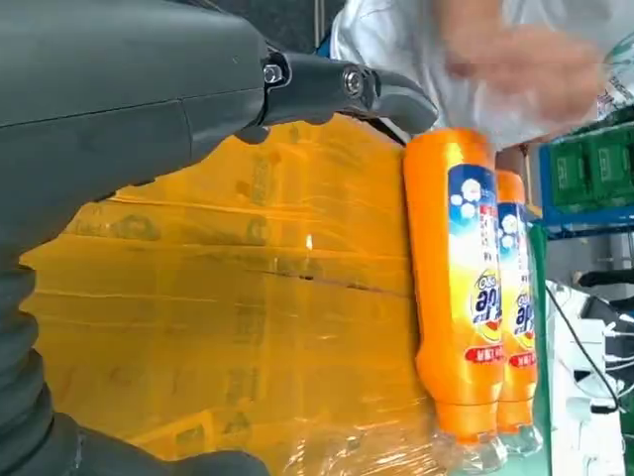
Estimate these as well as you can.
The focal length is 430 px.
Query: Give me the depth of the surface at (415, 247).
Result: Approx. 38.2 cm.
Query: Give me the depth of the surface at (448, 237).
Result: Approx. 36.0 cm.
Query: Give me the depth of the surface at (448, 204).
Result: Approx. 36.3 cm.
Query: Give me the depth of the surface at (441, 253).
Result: Approx. 36.2 cm.
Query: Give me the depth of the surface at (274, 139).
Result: Approx. 29.3 cm.
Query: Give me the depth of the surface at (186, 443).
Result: Approx. 22.4 cm.
